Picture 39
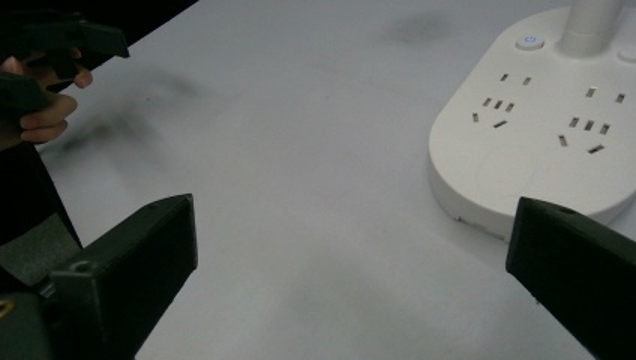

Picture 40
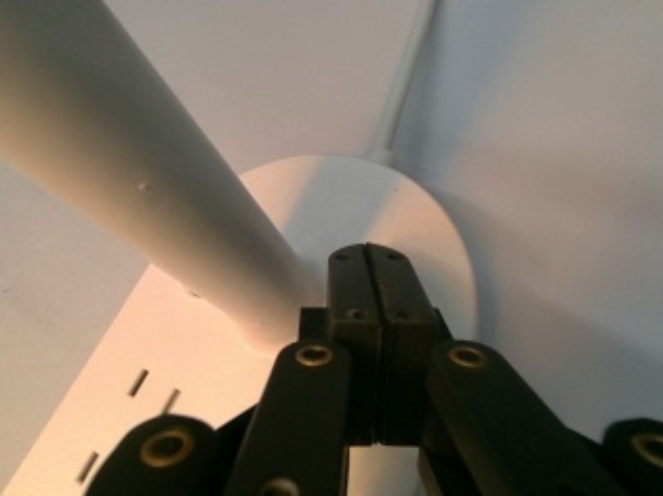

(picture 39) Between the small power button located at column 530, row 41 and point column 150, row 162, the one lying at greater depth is point column 150, row 162.
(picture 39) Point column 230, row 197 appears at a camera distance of 252 millimetres.
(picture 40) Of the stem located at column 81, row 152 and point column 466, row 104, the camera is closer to the stem located at column 81, row 152.
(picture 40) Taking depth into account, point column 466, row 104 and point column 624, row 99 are 50 millimetres apart.
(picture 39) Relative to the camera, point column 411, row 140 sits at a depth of 230 millimetres.
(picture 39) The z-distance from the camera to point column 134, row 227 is 70 millimetres.
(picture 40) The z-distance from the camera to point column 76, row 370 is 167 millimetres.
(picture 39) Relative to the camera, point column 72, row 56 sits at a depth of 301 millimetres.
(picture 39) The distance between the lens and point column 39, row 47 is 281 millimetres.
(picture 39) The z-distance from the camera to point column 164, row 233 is 72 millimetres.
